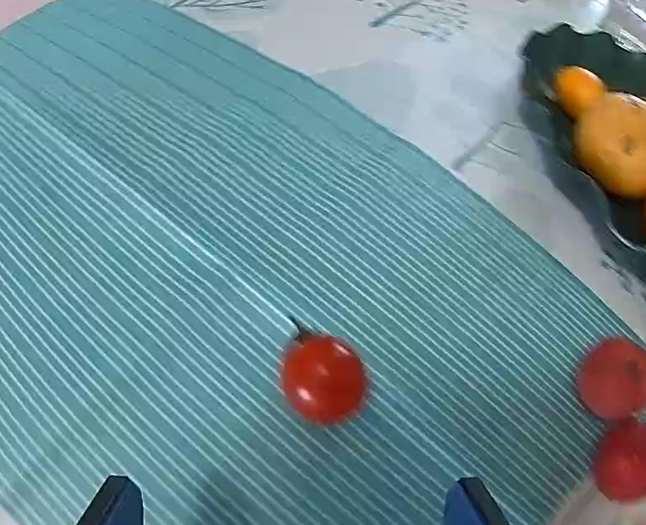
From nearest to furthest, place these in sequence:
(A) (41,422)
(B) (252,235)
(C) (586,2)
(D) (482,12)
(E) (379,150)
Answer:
(A) (41,422) < (B) (252,235) < (E) (379,150) < (D) (482,12) < (C) (586,2)

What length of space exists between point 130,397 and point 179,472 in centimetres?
3.1

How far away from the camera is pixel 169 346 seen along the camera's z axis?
0.560 feet

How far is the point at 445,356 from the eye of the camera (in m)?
0.187

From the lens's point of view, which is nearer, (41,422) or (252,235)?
(41,422)

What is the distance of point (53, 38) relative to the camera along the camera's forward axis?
0.258 meters

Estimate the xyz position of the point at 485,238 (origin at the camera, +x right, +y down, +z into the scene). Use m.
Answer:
(0.072, -0.012, 0.221)

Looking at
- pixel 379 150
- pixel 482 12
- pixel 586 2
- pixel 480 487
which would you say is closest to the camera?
pixel 480 487

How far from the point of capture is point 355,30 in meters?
0.294

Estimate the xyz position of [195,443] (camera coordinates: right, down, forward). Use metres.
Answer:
(-0.041, 0.058, 0.155)

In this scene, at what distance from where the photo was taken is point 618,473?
15.5cm

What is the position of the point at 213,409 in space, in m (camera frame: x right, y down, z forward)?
(-0.036, 0.048, 0.162)

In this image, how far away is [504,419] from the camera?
0.178m

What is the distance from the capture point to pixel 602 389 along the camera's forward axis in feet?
0.556

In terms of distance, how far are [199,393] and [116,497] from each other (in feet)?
0.227

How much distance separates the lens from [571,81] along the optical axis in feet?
0.877

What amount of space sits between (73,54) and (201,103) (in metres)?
0.092

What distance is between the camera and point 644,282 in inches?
9.06

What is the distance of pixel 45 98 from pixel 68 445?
17.9 cm

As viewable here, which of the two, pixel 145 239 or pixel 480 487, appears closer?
pixel 480 487

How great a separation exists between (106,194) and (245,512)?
13.7cm

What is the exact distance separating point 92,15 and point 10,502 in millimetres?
279

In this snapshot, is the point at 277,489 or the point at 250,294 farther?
the point at 250,294
